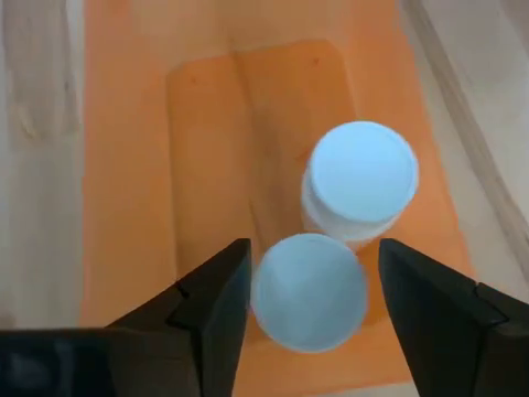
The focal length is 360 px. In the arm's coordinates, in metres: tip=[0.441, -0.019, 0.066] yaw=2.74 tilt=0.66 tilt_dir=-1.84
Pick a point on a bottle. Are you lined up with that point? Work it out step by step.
Bottle: at (310, 291)
Going straight down, the gripper lands at: (323, 259)
Gap right in the picture ≈ -0.003 m
Gap up in the picture ≈ -0.010 m
Picture right, in the arm's axes = (cos(yaw), sin(yaw)) = (cos(2.74), sin(2.74)) = (-0.920, 0.391)
Picture up, in the arm's axes = (-sin(yaw), cos(yaw)) = (-0.391, -0.920)
Move = gap right × picture right + gap up × picture up = -0.003 × (-0.920, 0.391) + (-0.010) × (-0.391, -0.920) = (0.007, 0.008) m
New position = tip + move = (0.441, -0.019) + (0.007, 0.008) = (0.448, -0.011) m
Distance to move = √(0.007² + 0.008²) = 0.011 m
Lined up (within 0.02 m)? 0.011 < 0.02, so yes
